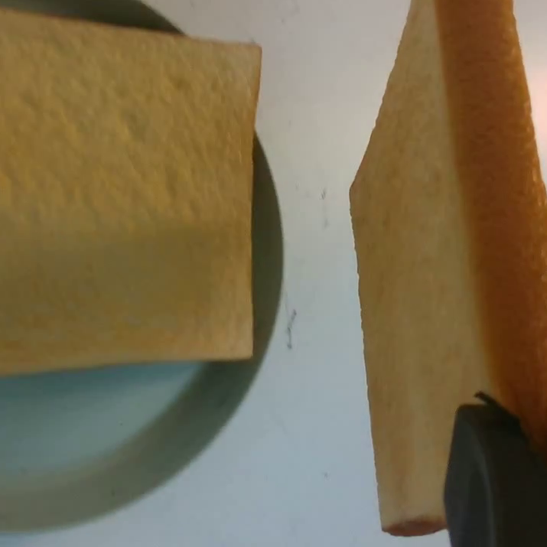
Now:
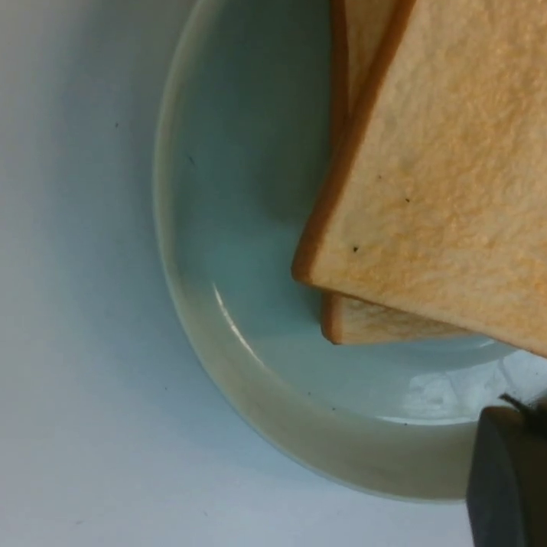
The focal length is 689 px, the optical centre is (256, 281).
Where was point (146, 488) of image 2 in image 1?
out of view
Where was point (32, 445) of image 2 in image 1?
out of view
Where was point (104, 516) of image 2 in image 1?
out of view
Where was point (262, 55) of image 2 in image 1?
out of view
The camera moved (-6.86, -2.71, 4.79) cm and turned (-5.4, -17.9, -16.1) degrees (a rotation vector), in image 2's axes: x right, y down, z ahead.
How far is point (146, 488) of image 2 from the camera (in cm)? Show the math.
Match in image 1: out of view, so can't triangulate
Estimated depth ≈ 20.7 cm
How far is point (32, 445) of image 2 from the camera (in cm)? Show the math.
Match in image 1: out of view, so can't triangulate
Estimated depth ≈ 19.6 cm
